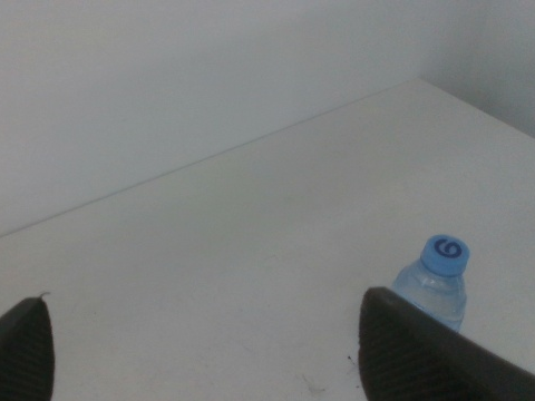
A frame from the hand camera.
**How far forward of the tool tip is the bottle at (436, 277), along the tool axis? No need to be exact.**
279 millimeters

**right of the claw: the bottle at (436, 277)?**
yes

